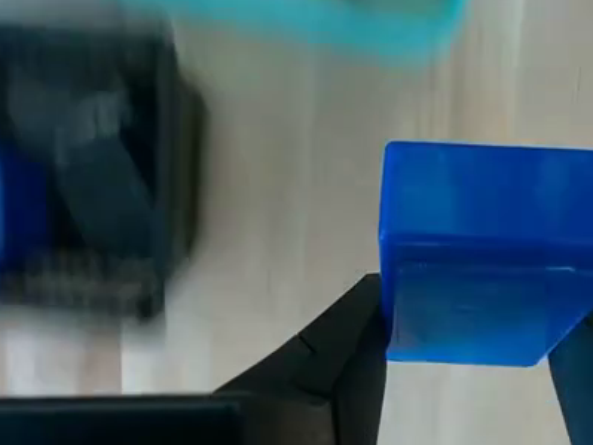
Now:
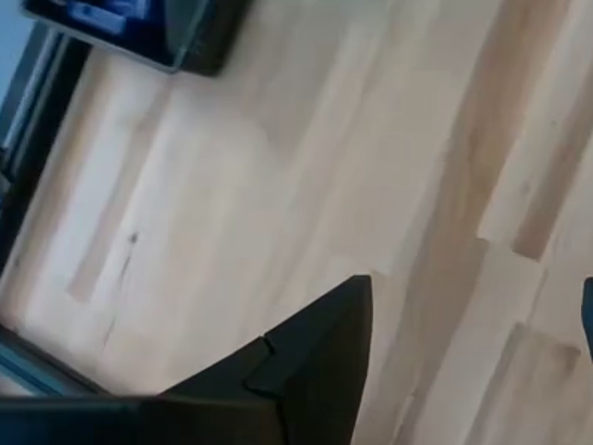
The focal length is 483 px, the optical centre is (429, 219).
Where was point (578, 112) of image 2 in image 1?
out of view
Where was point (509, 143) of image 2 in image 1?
out of view
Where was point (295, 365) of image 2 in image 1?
on the gripper
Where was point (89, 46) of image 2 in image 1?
out of view
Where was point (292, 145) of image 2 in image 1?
hidden
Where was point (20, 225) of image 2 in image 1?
out of view
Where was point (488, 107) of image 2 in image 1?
out of view
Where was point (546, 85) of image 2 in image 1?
out of view
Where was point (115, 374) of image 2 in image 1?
out of view
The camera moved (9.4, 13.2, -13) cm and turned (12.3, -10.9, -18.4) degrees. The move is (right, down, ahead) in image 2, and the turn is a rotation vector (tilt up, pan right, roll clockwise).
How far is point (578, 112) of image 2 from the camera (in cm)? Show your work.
In image 1: out of view, so can't triangulate
Depth by eye ≈ 30.5 cm
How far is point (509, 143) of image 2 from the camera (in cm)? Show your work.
In image 1: out of view, so can't triangulate
Depth by eye ≈ 31.4 cm
